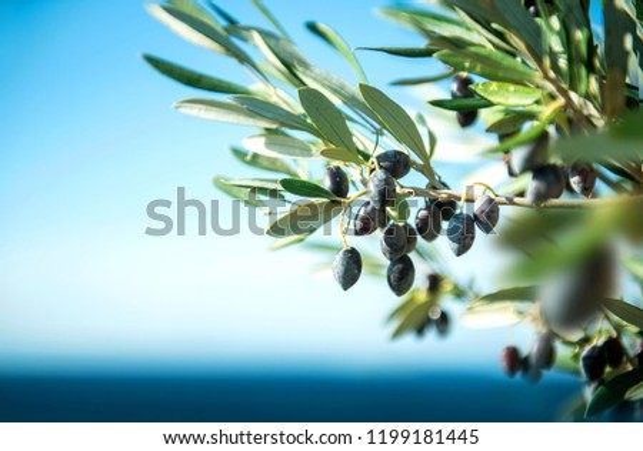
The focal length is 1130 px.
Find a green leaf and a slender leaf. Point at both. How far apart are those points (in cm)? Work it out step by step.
Green leaf: at (197, 32), depth ~ 51.3 cm
Slender leaf: at (195, 77), depth ~ 54.0 cm
Gap across the image ~ 1.8 cm
Depth gap = 54.0 - 51.3 = 2.7 cm
Total distance = sqrt(gap across the image**2 + depth gap**2) = sqrt(1.8**2 + 2.7**2) = 3.2 cm
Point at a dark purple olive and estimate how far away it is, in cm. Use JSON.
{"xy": [460, 233], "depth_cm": 45.9}
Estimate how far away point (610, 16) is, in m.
0.439
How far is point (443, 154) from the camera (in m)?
0.638
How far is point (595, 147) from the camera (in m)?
0.273
